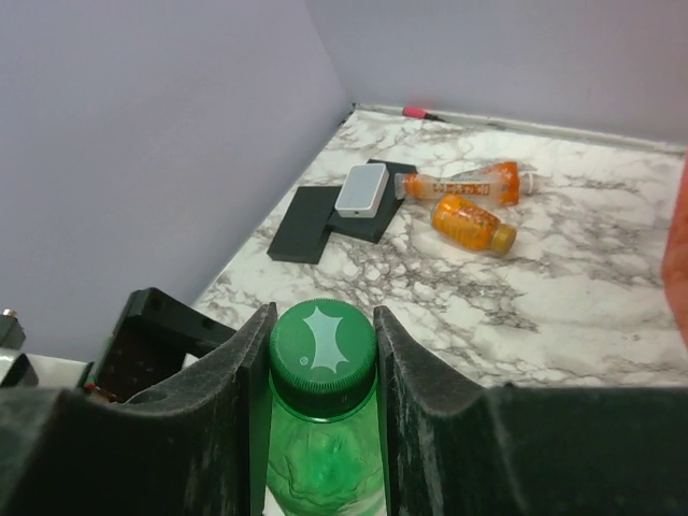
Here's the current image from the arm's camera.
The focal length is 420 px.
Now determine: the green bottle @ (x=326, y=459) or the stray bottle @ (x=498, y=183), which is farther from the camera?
The stray bottle.
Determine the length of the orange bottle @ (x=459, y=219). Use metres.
0.122 m.
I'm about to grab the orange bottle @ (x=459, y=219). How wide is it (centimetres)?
6.0 cm.
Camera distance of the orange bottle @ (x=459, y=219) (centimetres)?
60.2 cm.
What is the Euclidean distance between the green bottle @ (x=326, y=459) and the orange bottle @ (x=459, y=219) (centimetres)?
51.5 cm.
